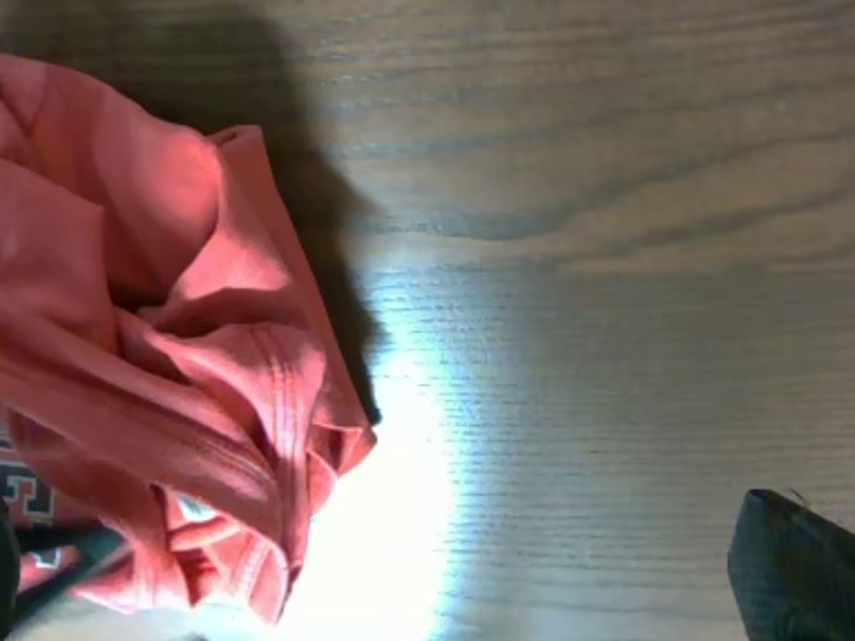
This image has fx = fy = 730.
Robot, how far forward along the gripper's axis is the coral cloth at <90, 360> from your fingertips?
roughly 132 mm

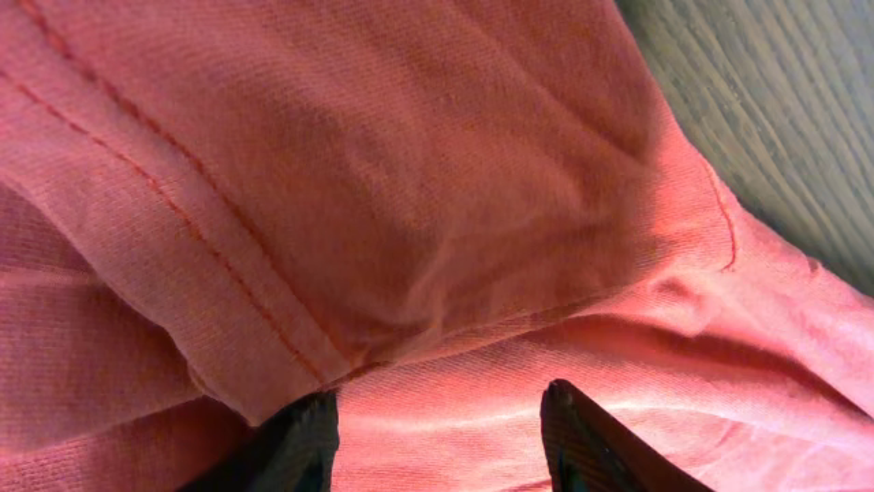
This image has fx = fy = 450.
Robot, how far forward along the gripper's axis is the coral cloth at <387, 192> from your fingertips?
roughly 19 mm

